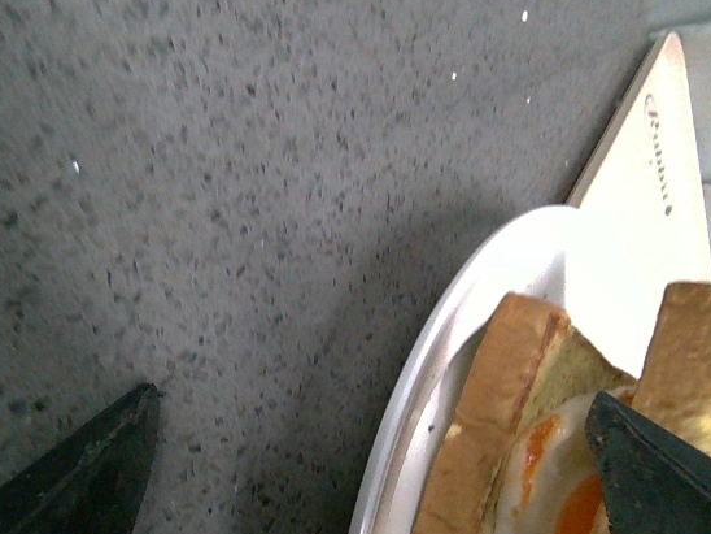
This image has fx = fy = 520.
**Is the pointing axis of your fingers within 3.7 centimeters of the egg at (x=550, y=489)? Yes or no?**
No.

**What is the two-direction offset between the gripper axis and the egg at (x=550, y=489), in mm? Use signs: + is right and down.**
(56, 47)

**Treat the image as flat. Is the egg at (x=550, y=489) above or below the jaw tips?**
Below.

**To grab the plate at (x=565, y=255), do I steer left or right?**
right

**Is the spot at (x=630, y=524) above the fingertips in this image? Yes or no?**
No.

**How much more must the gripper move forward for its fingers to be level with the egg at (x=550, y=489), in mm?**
23

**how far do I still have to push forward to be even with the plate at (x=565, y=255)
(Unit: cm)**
8.2

